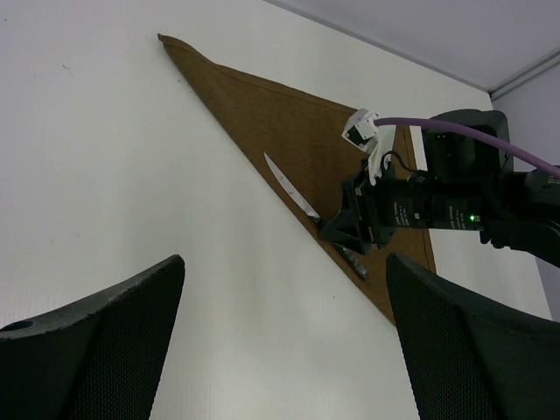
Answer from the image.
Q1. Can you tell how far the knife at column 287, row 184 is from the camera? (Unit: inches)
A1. Approximately 18.9 in.

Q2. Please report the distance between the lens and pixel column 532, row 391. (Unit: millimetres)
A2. Estimated at 61 mm.

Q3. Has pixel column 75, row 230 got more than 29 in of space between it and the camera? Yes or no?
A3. no

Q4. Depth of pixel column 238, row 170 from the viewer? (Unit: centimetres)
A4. Looks like 45.3 cm.

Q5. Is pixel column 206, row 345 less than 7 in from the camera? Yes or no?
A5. no

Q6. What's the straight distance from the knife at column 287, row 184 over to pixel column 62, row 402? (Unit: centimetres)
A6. 42.2 cm

